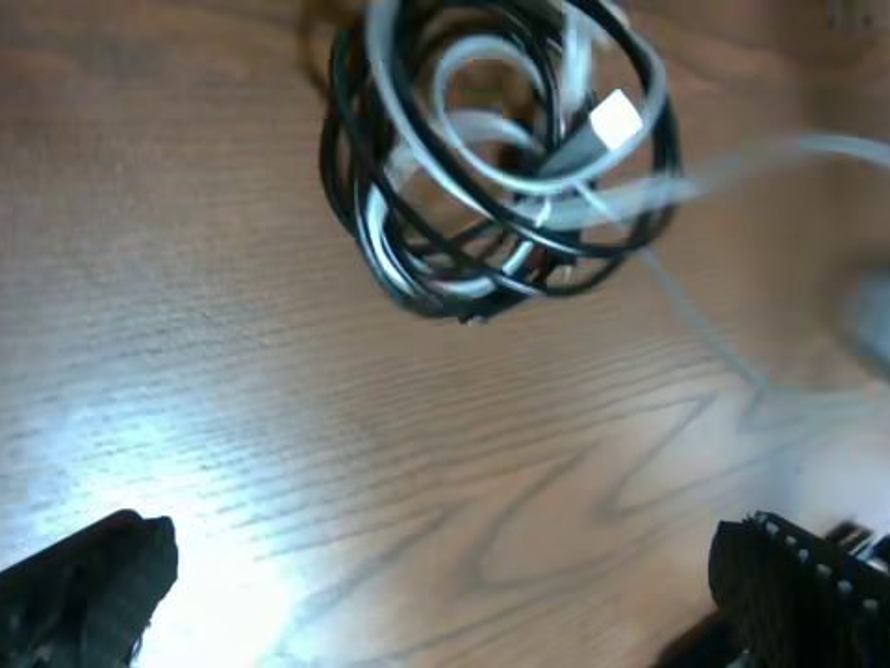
Would moving the gripper 10 cm in its pointing direction leave it still before the coil at (490,169)? yep
Looking at the wrist camera feed, what's the up/down separation between the coil at (490,169) and the gripper's pointing line? up: 3.0 cm
The coil at (490,169) is to the right of the end effector, true? yep
